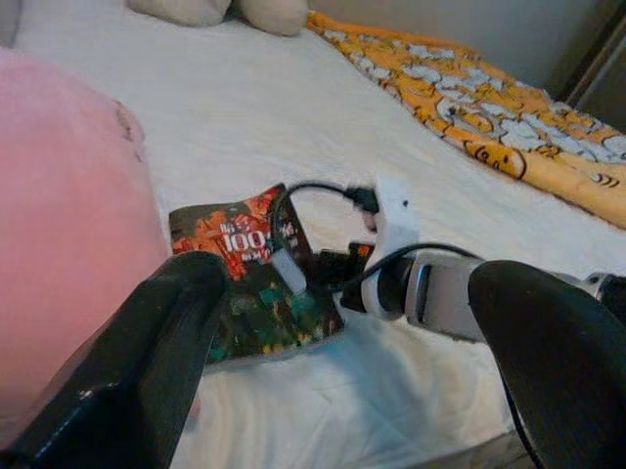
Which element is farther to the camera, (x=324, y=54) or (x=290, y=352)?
(x=324, y=54)

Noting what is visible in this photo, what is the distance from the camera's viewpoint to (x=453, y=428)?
404 millimetres

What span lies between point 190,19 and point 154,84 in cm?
39.2

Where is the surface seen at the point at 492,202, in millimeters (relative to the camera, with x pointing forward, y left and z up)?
(715, -317, 58)

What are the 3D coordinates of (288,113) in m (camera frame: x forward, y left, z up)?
(0.754, 0.055, 0.230)

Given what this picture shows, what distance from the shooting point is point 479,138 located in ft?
2.864

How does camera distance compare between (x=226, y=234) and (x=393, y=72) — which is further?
(x=393, y=72)

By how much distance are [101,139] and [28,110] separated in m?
0.052

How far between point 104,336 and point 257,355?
0.997 feet

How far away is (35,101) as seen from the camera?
311 millimetres

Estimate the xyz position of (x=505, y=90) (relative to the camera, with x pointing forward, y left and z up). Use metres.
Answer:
(1.315, -0.628, 0.482)

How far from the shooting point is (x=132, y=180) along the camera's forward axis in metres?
0.326

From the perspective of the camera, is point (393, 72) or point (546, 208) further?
point (393, 72)

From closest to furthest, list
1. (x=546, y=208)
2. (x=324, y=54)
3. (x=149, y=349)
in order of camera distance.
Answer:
(x=149, y=349), (x=546, y=208), (x=324, y=54)

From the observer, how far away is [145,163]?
0.370 meters

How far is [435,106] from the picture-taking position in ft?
3.300

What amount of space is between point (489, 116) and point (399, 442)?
3.052ft

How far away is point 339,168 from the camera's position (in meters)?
0.650

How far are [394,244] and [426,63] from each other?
1.183 metres

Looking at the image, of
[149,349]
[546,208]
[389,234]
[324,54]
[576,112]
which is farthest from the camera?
[576,112]

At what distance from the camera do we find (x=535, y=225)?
69.6 centimetres

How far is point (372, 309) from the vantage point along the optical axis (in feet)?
1.079

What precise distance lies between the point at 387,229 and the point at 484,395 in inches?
9.61
